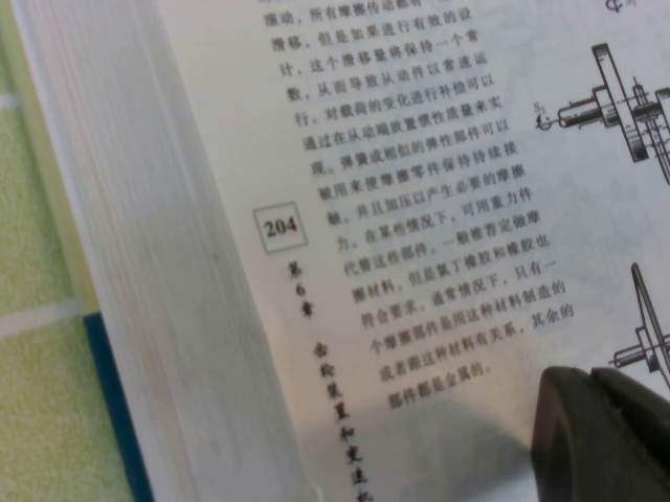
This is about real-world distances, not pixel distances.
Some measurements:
distance from the spot at [662, 470] to the spot at [595, 199] is roughly 0.067 m
Straight-line distance, the spot at [394, 215] to the spot at [449, 407]: 0.037 m.
Relative to the camera, the spot at [204, 147] sits at a depth of 0.114 m.
Checking the spot at [662, 470] against the spot at [278, 195], the farther from the camera turns out to be the spot at [278, 195].
The vector from the spot at [204, 147] to the spot at [375, 365] has a length of 0.050 m.
Measured from the camera, the spot at [375, 365] is 0.115 m away.
